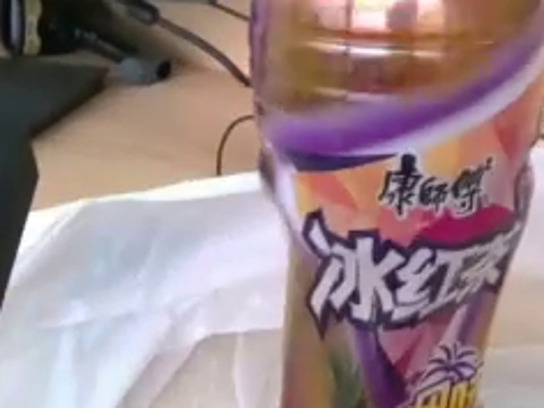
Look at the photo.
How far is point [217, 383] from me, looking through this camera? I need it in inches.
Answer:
approx. 11.1 inches
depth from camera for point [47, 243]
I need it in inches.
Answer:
approx. 9.4 inches
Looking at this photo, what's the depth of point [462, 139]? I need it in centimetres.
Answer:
approx. 13.4 centimetres
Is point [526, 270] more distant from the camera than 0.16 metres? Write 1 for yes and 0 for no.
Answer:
1
